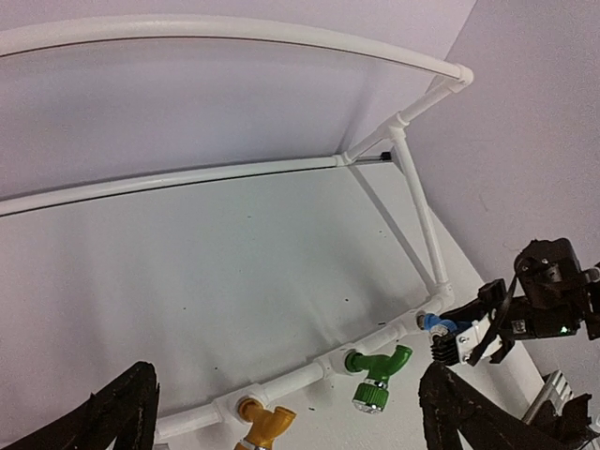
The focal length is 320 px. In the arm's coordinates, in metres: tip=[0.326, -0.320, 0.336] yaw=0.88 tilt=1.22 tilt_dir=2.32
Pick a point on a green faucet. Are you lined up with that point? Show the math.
Green faucet: pixel (371, 394)
Spot straight below the gripper: (201, 434)
Gap right in the picture ~ 0.165 m
Gap up in the picture ~ 0.044 m
Picture right, in the arm's axes = (cos(yaw), sin(yaw)) = (cos(0.88), sin(0.88)) = (0.637, 0.771)
Picture up, in the arm's axes = (-sin(yaw), cos(yaw)) = (-0.771, 0.637)
Move = gap right * picture right + gap up * picture up = 0.165 * (0.637, 0.771) + 0.044 * (-0.771, 0.637) = (0.071, 0.155) m
Goal = tip + move = (0.326, -0.320) + (0.071, 0.155) = (0.397, -0.165) m
Distance to move = sqrt(0.071**2 + 0.155**2) = 0.170 m
Lined up (within 0.02 m)? 0.170 >= 0.02, so no
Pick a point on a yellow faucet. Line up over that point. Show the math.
Yellow faucet: pixel (269, 426)
Spot straight below the gripper: (201, 434)
Gap right in the picture ~ 0.050 m
Gap up in the picture ~ 0.007 m
Picture right, in the arm's axes = (cos(yaw), sin(yaw)) = (cos(0.88), sin(0.88)) = (0.637, 0.771)
Picture up, in the arm's axes = (-sin(yaw), cos(yaw)) = (-0.771, 0.637)
Move = gap right * picture right + gap up * picture up = 0.050 * (0.637, 0.771) + 0.007 * (-0.771, 0.637) = (0.026, 0.043) m
Goal = tip + move = (0.326, -0.320) + (0.026, 0.043) = (0.352, -0.277) m
Distance to move = sqrt(0.026**2 + 0.043**2) = 0.050 m
Already lined up (within 0.02 m)? 0.050 >= 0.02, so no
